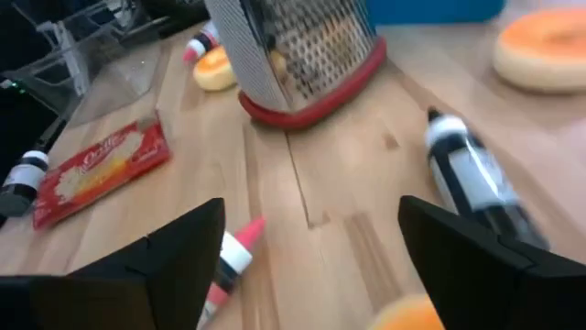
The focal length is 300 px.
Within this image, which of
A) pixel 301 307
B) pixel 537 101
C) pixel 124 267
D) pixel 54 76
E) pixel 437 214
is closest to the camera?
pixel 124 267

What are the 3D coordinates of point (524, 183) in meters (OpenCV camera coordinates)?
(0.148, 0.014, 0.188)

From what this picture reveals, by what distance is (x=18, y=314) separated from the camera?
3.5 cm

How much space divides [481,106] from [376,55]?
0.345 feet

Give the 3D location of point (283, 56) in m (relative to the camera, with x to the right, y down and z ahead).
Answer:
(-0.007, -0.085, 0.239)

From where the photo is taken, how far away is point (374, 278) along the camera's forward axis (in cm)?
18.1

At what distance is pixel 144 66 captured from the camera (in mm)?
485

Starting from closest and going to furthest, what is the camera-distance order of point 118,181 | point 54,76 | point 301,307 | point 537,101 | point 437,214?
point 437,214, point 301,307, point 537,101, point 118,181, point 54,76

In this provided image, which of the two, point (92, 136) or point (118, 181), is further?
point (92, 136)

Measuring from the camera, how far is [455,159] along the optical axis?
6.94 inches

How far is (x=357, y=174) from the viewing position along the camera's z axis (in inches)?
9.30

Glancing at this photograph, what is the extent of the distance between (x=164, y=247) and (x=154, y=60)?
0.561 m

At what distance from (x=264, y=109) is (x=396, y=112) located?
0.402ft

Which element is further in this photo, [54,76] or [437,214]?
[54,76]

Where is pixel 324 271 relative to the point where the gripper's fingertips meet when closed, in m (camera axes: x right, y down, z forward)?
(0.011, 0.053, 0.085)

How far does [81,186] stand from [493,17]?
0.478 metres

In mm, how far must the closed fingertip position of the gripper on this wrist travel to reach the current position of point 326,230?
109

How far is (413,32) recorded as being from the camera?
0.340 metres

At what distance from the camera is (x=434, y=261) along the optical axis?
0.086m

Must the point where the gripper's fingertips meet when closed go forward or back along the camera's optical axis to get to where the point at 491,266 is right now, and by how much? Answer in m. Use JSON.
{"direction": "back", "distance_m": 0.044}

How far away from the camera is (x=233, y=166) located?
29.2 cm

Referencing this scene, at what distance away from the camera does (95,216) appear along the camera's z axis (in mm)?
312

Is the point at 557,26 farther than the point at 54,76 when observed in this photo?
No

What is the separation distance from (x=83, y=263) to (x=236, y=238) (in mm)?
172

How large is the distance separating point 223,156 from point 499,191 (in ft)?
0.771

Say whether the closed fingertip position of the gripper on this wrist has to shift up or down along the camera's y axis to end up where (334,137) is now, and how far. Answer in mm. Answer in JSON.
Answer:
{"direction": "up", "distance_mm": 41}

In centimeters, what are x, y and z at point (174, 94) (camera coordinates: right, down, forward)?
(-17.3, -9.9, 43.9)
